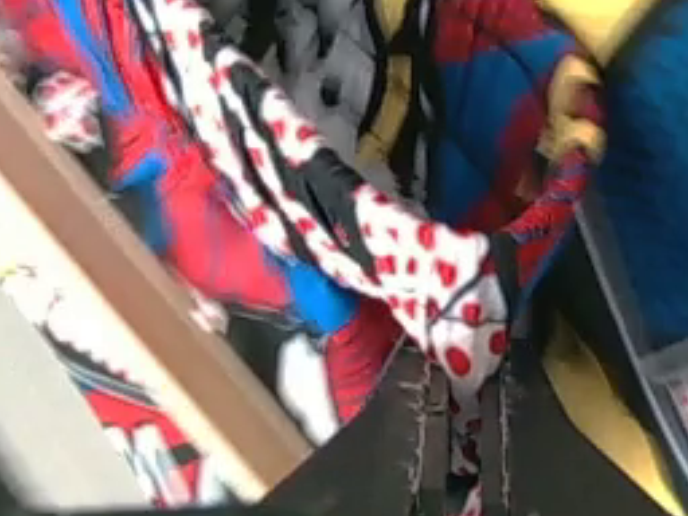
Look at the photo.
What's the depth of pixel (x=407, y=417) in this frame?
roughly 108 mm
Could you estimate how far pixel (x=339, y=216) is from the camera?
roughly 149 mm
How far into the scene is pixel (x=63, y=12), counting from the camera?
roughly 188 mm
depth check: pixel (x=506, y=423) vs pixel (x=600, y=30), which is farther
pixel (x=600, y=30)
